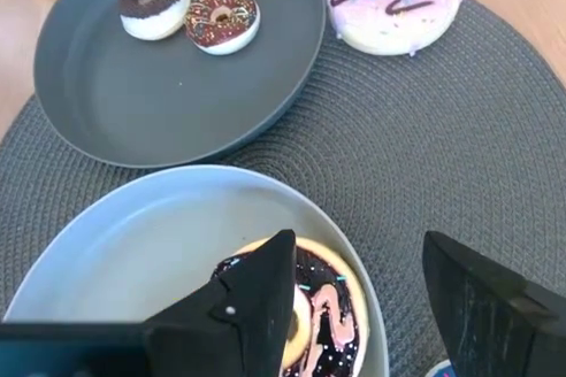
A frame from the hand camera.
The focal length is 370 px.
- How far off is the chocolate donut at pixel (222, 15) from the hand's fingertips?
- Roughly 0.204 m.
- In which lateral direction, left or right, does the cream-white donut at pixel (391, 18) sit relative to the gripper?
- Confirmed: right.
- How far ahead of your fingertips is the cream-white donut at pixel (391, 18), counting only the way the gripper faces?
- Around 0.137 m to go.
